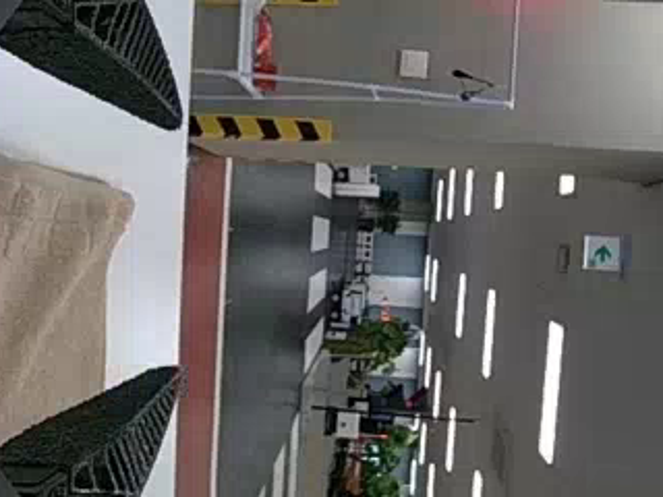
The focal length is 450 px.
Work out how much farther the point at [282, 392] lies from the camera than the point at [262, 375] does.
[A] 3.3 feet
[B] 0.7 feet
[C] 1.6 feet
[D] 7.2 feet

[A]

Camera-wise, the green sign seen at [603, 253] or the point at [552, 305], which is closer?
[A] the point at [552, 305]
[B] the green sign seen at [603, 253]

[B]

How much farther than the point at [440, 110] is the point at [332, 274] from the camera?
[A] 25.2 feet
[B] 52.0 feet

[A]

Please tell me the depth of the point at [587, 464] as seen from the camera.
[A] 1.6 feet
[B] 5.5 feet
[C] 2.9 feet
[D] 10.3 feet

[D]

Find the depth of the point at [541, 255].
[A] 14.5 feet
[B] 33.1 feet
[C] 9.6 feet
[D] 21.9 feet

[A]

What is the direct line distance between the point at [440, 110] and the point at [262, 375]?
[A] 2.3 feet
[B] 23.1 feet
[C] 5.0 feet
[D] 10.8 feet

[D]

